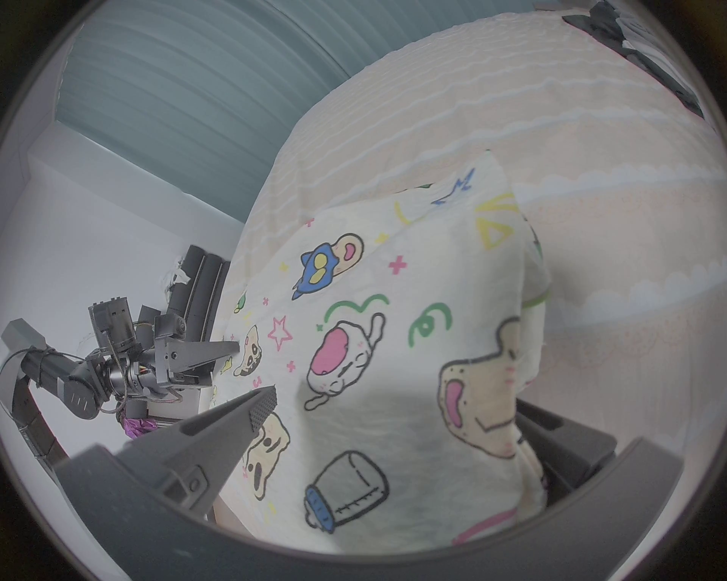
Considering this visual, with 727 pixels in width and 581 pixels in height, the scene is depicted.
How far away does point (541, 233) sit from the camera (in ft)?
0.276

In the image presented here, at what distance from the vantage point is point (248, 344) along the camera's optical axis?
0.157 meters

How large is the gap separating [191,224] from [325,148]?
6.136 ft

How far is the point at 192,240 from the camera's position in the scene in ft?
4.599

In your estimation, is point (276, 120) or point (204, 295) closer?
point (276, 120)

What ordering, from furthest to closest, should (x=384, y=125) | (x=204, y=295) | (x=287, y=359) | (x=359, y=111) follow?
1. (x=204, y=295)
2. (x=359, y=111)
3. (x=384, y=125)
4. (x=287, y=359)

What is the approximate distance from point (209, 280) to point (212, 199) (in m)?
0.790

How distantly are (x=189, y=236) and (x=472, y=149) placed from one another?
211.8 centimetres

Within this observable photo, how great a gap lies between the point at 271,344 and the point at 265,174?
1.807m

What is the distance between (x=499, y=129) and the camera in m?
0.117

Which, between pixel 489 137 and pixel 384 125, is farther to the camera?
pixel 384 125

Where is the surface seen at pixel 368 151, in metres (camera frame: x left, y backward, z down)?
(-0.007, -0.223, -0.181)

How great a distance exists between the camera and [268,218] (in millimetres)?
375

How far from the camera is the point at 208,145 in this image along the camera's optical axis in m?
1.035

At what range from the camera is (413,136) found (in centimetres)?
18.0

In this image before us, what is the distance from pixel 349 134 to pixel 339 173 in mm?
127

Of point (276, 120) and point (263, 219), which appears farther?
point (276, 120)

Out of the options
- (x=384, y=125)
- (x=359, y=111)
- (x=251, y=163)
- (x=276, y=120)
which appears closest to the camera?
(x=384, y=125)

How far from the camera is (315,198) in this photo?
26.1cm

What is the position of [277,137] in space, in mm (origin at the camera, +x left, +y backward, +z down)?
(622, -1117, -1100)

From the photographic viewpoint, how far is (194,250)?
1403mm

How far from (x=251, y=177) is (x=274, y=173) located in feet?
4.105

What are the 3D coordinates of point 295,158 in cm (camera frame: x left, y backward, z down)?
(18.2, -44.9, -35.6)
